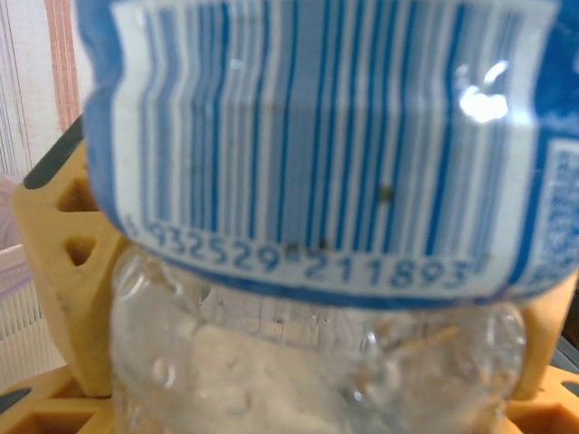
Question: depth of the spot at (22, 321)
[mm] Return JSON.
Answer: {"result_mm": 366}

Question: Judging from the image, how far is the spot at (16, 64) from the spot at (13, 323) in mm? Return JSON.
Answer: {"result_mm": 438}

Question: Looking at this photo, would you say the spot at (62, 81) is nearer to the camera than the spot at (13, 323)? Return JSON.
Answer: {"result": false}

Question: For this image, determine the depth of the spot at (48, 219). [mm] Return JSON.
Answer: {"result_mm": 61}

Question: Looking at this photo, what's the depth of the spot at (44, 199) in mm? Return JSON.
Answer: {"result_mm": 64}

